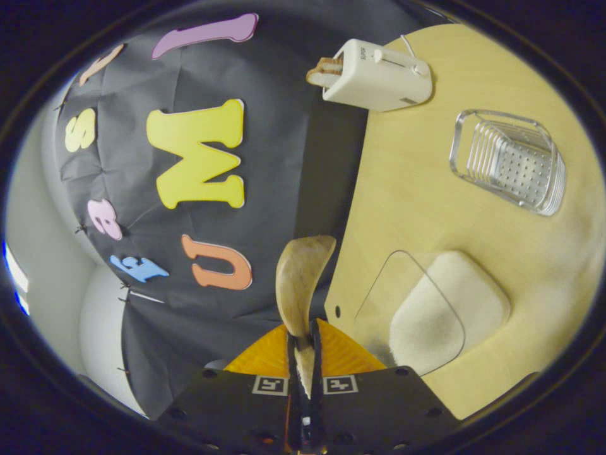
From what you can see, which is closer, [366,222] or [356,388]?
[356,388]

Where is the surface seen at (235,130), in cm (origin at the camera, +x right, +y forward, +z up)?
(-16.8, 46.3, 28.7)

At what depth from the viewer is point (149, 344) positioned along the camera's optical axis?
650mm

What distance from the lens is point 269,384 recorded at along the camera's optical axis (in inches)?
2.29

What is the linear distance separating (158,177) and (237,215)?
0.31m

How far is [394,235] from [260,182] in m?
0.40

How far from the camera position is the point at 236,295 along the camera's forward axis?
3.129 ft

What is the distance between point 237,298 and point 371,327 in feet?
2.36

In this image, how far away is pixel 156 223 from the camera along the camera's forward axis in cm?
65.5

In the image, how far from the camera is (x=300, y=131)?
19.29 inches

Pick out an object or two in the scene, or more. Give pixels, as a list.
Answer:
- white toaster (375,76)

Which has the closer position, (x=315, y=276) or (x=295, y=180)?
(x=315, y=276)

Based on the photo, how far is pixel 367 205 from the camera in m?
0.58

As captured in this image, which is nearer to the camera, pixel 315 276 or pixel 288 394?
pixel 288 394

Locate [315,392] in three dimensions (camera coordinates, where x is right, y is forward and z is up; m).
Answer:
(0.006, 0.058, -0.075)

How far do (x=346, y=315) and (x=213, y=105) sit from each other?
0.85 metres

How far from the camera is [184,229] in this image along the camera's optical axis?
0.69 m

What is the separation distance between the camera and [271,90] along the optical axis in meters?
0.40
